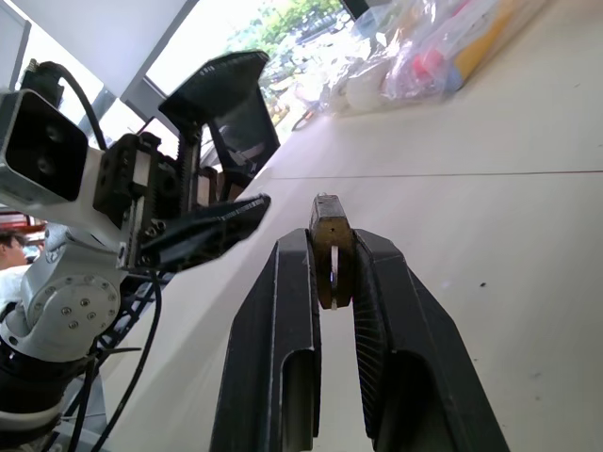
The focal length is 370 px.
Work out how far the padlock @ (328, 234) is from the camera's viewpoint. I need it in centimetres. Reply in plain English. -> The padlock @ (328, 234) sits about 9.4 centimeters away.
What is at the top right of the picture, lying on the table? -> A clear plastic bag with colourful items inside
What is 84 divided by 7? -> 84 divided by 7 is 12.
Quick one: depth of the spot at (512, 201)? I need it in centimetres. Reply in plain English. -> About 22.7 centimeters.
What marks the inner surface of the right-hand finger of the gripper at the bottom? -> Fine ridges or grooves
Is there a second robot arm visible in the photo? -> Yes, there is.
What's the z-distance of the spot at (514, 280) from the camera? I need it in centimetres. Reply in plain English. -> I'd say 19.4 centimeters.
